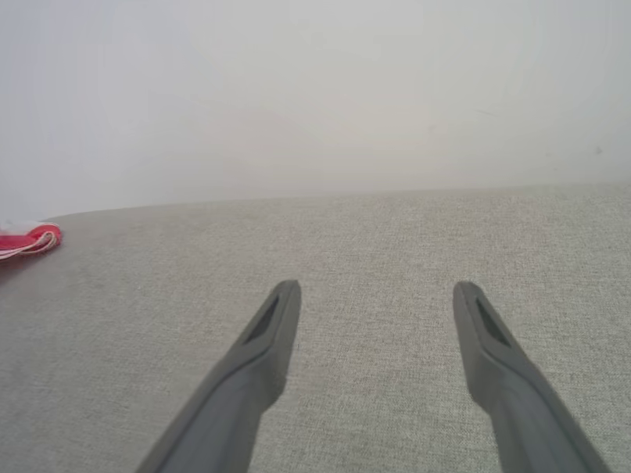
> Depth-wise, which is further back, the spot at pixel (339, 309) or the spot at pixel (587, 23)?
the spot at pixel (587, 23)
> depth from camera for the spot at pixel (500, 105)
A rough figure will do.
48 centimetres
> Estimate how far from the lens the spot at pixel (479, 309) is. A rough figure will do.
9 centimetres
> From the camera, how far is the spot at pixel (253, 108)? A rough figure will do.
59 centimetres
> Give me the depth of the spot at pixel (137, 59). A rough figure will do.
60 centimetres
